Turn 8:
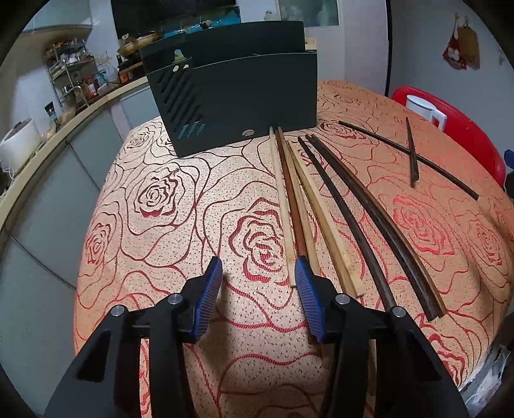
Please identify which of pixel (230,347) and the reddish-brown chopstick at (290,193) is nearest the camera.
pixel (230,347)
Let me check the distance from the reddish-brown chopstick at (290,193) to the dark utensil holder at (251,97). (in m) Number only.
0.134
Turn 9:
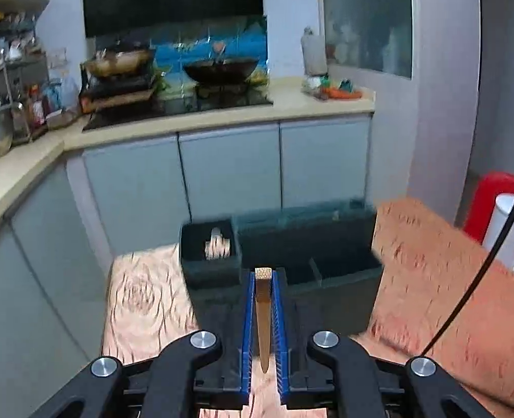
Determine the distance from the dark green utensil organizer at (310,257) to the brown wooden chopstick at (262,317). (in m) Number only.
0.222
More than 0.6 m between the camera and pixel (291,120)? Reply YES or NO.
YES
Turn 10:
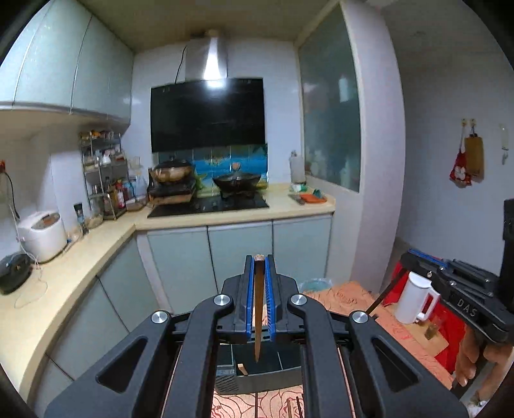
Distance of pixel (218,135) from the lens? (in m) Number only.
1.325
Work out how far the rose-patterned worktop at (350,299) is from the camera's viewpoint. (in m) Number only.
0.544
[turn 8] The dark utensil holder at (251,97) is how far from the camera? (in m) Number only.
0.213
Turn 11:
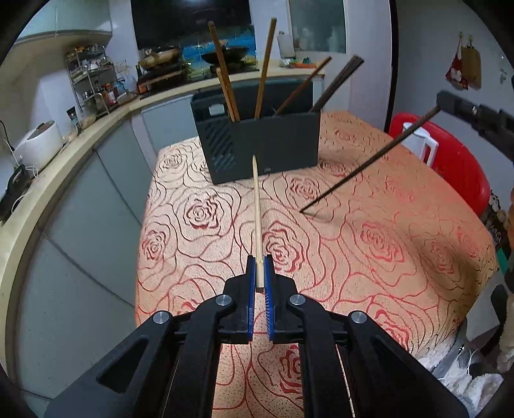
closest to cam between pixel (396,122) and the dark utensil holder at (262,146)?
dark utensil holder at (262,146)
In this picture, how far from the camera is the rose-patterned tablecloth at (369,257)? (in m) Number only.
0.226
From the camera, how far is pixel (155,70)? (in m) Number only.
0.879
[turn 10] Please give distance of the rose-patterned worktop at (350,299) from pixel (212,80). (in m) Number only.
1.520
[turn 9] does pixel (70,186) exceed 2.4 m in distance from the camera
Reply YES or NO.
NO
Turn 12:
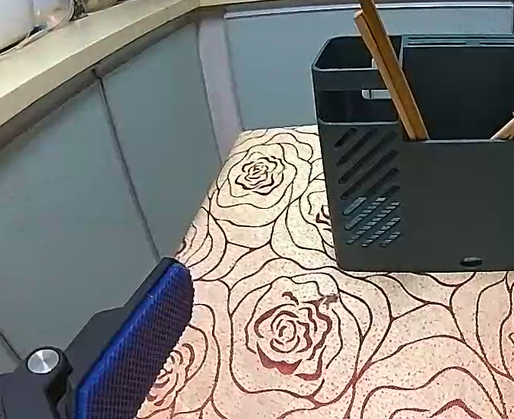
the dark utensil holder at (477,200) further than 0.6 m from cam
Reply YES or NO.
NO
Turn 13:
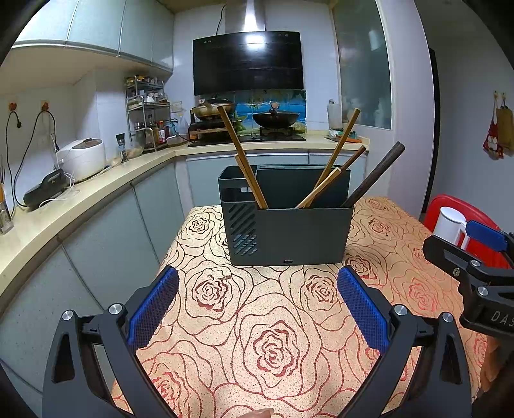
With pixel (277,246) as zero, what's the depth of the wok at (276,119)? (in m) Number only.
0.811
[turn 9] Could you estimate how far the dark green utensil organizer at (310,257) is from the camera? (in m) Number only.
0.342
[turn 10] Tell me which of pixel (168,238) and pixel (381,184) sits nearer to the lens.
pixel (381,184)
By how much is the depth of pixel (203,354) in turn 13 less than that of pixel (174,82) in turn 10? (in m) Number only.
1.016
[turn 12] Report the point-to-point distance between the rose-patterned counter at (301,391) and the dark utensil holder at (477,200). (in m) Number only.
0.171
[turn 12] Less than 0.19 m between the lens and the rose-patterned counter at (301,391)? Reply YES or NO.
NO
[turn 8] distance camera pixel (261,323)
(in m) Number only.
0.111
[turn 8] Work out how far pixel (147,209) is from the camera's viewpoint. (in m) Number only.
0.194
